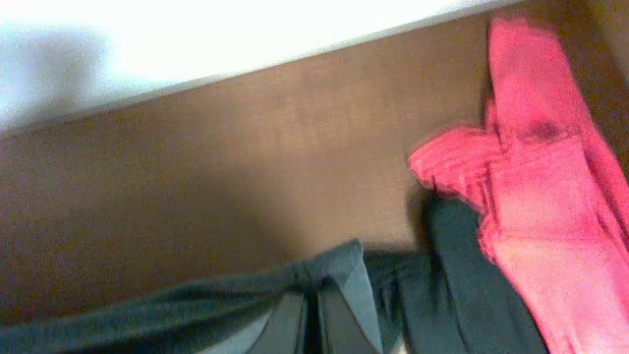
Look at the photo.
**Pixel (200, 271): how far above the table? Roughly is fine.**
About 0 mm

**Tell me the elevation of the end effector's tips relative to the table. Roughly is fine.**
About 331 mm

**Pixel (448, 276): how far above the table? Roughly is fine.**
About 31 mm

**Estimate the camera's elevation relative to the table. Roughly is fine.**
About 431 mm

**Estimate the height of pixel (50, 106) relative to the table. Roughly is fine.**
About 26 mm

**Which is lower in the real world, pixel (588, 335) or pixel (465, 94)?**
Pixel (465, 94)

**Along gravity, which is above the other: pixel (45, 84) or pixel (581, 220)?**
Pixel (45, 84)

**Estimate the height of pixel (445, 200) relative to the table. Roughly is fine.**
About 31 mm

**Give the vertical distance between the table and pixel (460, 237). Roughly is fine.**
About 31 mm

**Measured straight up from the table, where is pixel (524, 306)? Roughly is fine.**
About 31 mm

